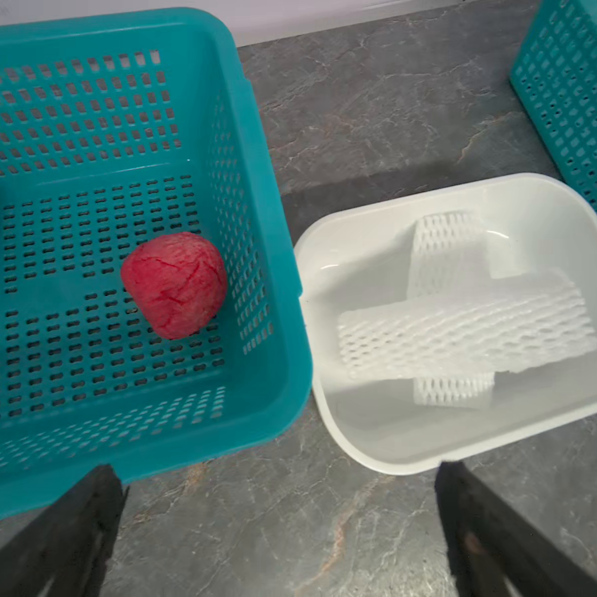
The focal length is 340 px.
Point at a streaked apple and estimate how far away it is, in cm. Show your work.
Pixel: (174, 285)
Edge pixels: (151, 240), (208, 322)
Apparent size = sqrt((208 - 151)^2 + (322 - 240)^2) = 100 px
True size: about 6.5 cm
Depth = focal length * true size / apparent size = 340 * 6.5 / 100 = 22.1 cm
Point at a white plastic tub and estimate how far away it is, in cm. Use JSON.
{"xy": [383, 429], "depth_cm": 26.3}
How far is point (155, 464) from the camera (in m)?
0.155
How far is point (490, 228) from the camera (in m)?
0.309
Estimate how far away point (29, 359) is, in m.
0.262
